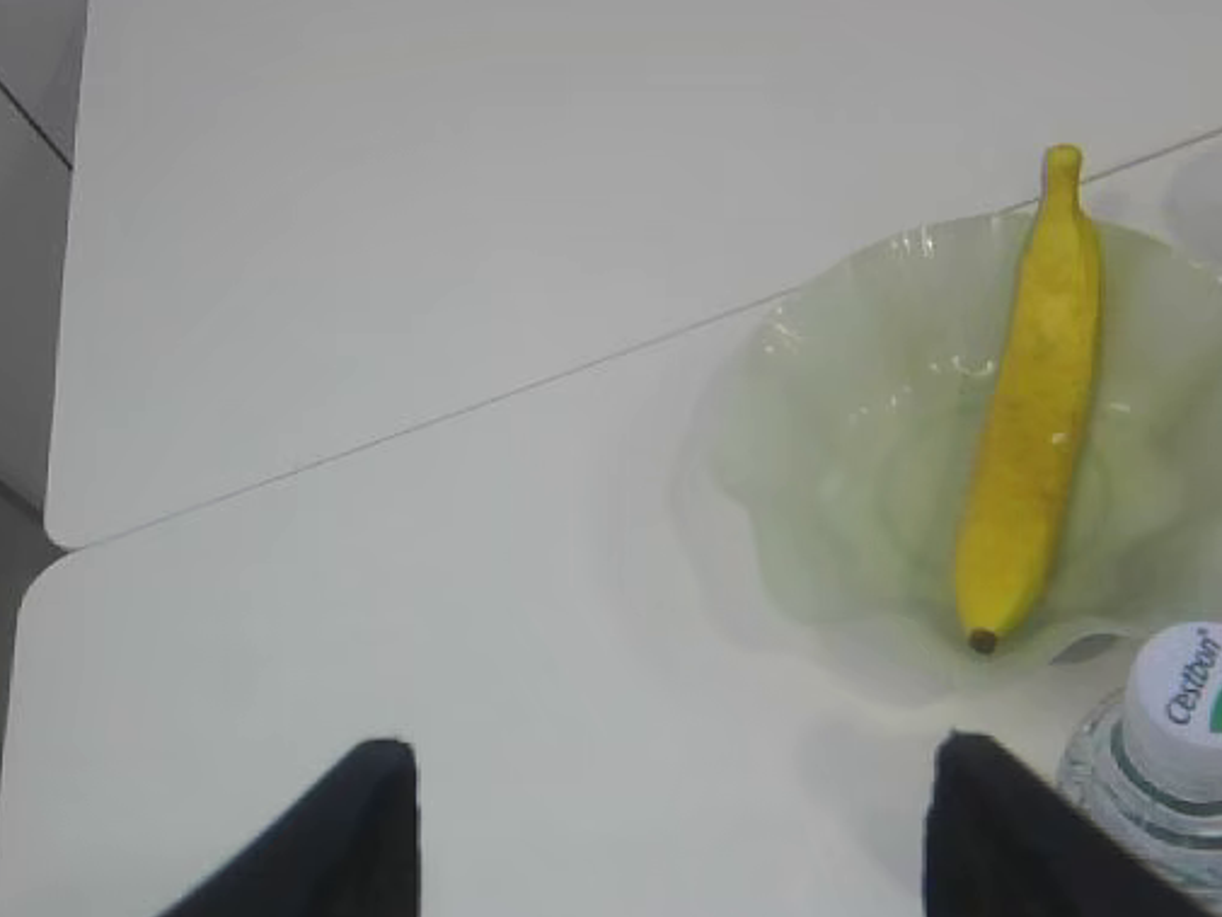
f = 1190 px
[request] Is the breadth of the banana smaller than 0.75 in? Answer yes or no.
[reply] no
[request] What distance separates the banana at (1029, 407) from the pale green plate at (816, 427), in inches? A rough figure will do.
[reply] about 3 in
